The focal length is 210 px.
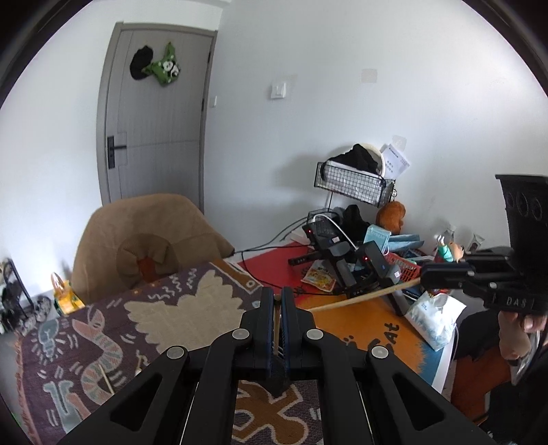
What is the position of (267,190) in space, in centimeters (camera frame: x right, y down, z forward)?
(-4.6, -26.3, 114.0)

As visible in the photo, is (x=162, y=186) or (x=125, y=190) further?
(x=162, y=186)

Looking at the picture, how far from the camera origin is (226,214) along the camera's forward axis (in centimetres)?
153.6

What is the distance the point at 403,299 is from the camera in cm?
44.3

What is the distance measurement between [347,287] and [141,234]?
2.018 ft

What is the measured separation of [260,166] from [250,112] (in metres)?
0.344

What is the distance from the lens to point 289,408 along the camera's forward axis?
0.253 m

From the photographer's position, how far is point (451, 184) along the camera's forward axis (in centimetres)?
49.0

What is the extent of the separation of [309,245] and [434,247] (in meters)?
0.462

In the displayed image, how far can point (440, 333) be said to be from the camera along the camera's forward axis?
0.337 meters

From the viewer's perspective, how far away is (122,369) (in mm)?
248

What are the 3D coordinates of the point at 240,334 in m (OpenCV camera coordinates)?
(-0.014, 0.039, 0.078)

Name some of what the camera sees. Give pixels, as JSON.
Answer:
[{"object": "wooden chopstick", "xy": [275, 322]}]

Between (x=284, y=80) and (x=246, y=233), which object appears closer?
(x=284, y=80)

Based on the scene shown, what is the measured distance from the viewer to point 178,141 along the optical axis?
4.554 feet

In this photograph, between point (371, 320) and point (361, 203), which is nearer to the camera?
point (371, 320)

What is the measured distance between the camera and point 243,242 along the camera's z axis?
4.781ft

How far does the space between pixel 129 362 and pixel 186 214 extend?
1.526 ft
